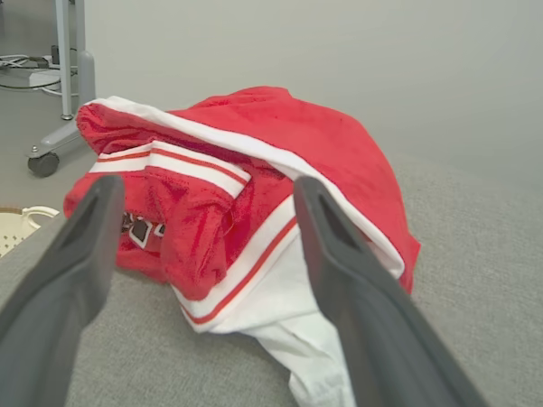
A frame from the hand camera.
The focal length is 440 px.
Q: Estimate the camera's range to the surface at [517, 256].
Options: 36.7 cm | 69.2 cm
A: 36.7 cm
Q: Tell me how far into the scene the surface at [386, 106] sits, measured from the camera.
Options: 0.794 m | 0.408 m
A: 0.794 m
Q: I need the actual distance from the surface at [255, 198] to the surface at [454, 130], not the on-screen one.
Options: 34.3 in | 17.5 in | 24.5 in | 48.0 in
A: 24.5 in
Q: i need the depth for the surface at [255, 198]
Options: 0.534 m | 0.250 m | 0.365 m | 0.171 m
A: 0.250 m
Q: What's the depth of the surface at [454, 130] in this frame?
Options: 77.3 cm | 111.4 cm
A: 77.3 cm
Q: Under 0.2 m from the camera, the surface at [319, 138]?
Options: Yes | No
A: No
